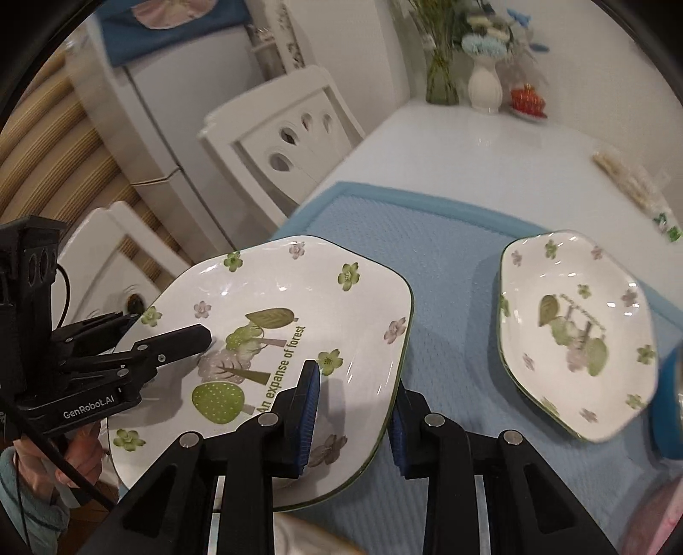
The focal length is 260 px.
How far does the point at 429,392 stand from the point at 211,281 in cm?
18.5

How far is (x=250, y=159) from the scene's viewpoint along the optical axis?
350 mm

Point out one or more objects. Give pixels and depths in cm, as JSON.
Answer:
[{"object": "large plate", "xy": [273, 342], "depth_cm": 15.6}]

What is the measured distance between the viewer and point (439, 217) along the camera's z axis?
0.864 feet

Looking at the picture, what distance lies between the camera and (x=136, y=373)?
0.350 feet

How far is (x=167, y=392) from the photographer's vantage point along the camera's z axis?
13.4 centimetres

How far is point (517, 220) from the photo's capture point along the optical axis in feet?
0.780

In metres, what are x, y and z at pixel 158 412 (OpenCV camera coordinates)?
(-0.114, 0.068, 0.123)

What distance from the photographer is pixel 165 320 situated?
16.3cm

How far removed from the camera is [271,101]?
0.344 metres

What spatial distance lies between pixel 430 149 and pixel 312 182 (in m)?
0.224

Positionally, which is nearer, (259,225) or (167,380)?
(167,380)

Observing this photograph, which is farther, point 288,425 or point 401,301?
point 401,301

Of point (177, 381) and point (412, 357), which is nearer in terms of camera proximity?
point (177, 381)

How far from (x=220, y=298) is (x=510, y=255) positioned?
23.4 cm

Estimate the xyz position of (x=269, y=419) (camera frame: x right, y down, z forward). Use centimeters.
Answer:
(-2.4, 3.8, 7.7)

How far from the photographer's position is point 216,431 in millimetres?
121

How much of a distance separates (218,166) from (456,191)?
1.117ft
